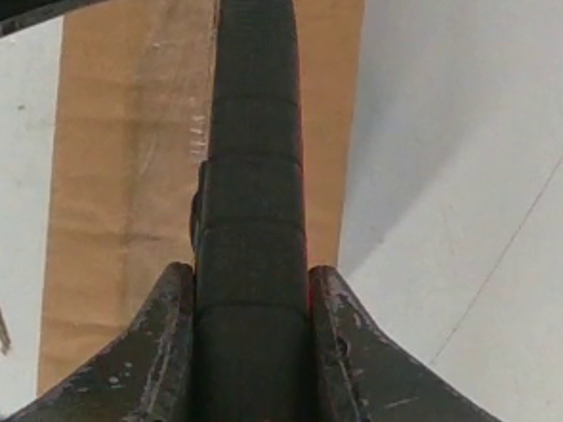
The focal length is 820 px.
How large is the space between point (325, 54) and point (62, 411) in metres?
0.20

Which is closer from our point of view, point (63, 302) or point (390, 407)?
point (390, 407)

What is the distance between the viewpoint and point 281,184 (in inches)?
5.07

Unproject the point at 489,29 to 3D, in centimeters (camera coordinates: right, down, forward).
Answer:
(9.8, -8.6, 38.7)

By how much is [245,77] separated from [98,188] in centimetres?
13.5

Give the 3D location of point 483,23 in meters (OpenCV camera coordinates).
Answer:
(0.095, -0.088, 0.387)

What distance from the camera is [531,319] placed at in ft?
1.33

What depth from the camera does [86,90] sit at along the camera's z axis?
263 mm

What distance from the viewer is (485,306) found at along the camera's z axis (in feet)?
1.32

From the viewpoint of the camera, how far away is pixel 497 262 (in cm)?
40.1

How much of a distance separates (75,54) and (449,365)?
0.24 m

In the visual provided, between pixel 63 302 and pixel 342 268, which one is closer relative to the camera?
pixel 63 302

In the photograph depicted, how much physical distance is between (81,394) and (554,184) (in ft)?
1.13

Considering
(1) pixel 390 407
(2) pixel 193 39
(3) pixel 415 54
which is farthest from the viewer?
(3) pixel 415 54

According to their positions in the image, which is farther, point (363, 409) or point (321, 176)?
point (321, 176)

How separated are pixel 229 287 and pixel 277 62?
5.0 cm

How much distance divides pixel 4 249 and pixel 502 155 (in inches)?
9.55

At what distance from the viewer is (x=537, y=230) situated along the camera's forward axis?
400mm

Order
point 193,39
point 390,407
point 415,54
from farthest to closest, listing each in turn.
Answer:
point 415,54 → point 193,39 → point 390,407

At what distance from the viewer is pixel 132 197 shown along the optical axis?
0.27 metres

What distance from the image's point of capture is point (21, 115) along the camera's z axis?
38.4cm

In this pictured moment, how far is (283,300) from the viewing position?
0.12 metres

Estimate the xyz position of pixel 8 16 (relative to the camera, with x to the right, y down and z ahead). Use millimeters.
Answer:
(-69, -49, 203)
